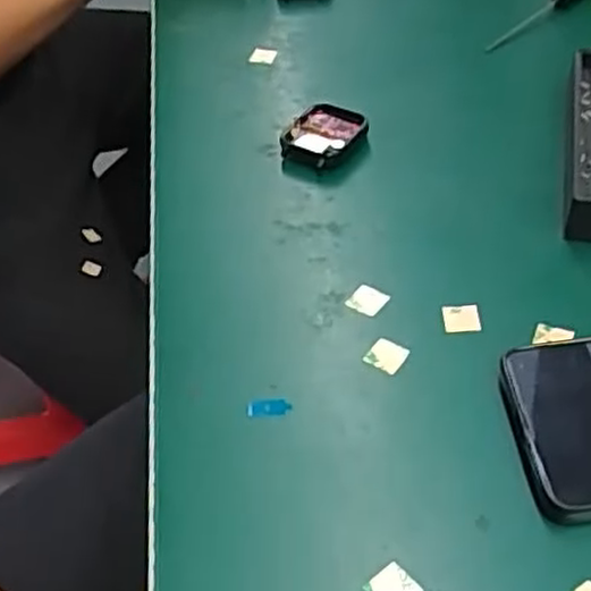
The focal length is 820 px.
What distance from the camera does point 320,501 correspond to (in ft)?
0.98

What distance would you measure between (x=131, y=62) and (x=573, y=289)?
790 millimetres

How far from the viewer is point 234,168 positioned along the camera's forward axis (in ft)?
1.48

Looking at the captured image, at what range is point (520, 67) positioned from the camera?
507 millimetres

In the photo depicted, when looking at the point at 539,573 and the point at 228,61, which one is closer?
the point at 539,573

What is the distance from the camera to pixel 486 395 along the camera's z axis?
327mm

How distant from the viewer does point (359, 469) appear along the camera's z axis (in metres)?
0.31

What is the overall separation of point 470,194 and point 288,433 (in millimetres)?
176

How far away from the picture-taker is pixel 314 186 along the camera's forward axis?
17.17 inches

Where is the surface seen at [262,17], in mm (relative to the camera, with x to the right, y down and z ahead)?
(-22, -186, 570)

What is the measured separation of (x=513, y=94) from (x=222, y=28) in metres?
0.20

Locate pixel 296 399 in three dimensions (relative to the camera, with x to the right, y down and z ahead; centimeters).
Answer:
(0.0, 4.3, 33.3)

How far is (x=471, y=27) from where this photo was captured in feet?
1.79

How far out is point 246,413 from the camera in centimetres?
33.0

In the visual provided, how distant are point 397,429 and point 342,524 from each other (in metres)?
0.05

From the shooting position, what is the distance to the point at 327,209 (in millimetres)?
421

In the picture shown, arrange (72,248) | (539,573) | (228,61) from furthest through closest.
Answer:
(72,248), (228,61), (539,573)

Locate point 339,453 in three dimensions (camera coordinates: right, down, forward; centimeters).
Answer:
(1.7, 6.2, 31.4)

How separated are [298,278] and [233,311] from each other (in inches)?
1.42

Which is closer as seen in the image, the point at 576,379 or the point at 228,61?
the point at 576,379

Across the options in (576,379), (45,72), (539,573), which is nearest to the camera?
(539,573)

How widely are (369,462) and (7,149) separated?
1.887 ft

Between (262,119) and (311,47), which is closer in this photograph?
(262,119)
